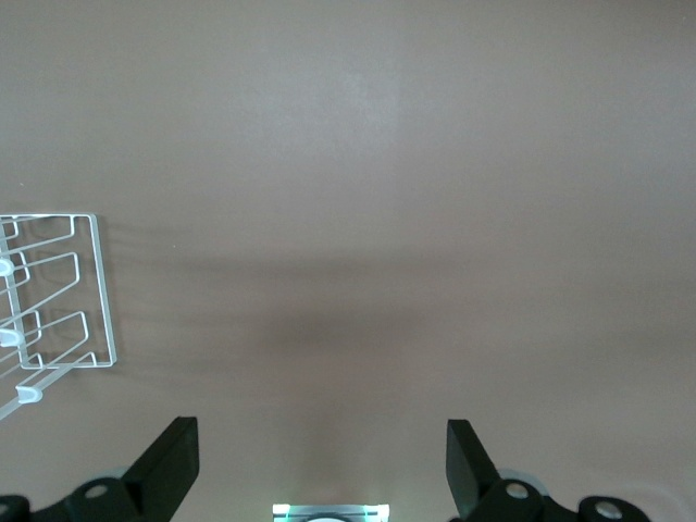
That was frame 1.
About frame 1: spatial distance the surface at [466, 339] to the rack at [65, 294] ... 23.5 inches
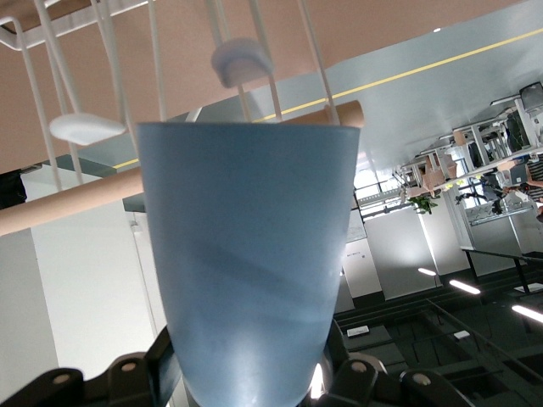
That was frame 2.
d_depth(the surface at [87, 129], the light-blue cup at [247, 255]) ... 1.3 inches
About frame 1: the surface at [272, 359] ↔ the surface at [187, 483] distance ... 20.2 inches
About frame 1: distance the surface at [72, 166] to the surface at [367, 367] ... 19.9 inches
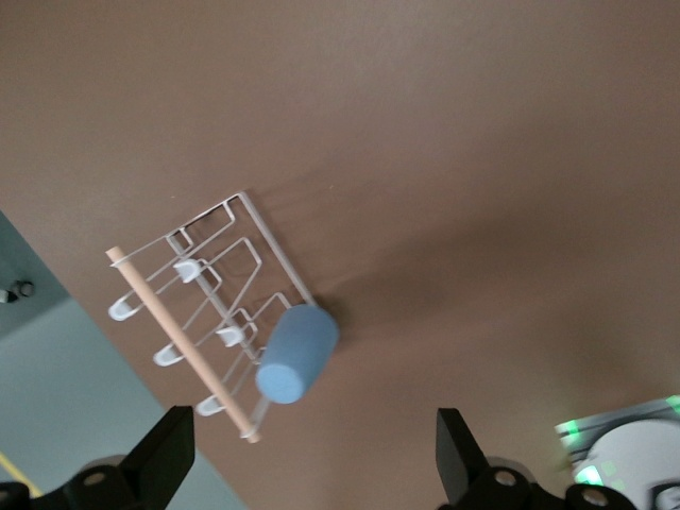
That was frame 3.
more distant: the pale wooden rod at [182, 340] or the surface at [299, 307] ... the surface at [299, 307]
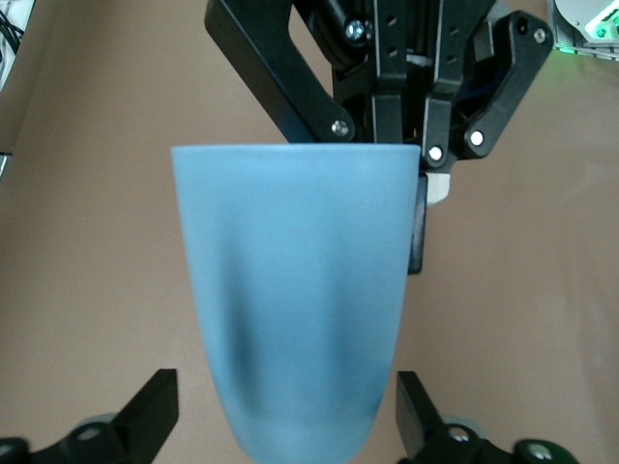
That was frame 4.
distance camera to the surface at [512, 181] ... 25.0 inches
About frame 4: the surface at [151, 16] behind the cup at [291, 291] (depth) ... 21.2 inches
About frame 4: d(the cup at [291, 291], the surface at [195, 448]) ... 18.9 inches
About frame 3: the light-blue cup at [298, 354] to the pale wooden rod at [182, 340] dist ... 4.8 inches
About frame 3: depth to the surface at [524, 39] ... 16.0 inches
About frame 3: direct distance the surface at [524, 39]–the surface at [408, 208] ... 8.2 inches
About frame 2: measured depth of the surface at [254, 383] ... 4.5 inches
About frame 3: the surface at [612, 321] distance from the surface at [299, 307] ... 15.5 inches
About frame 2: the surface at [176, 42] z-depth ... 12.7 inches
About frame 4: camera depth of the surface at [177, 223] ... 21.7 inches
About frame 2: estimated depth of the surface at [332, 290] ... 4.6 inches
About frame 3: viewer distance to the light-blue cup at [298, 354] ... 17.8 inches
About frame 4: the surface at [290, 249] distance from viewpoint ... 3.8 inches
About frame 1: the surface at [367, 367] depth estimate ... 25.7 inches
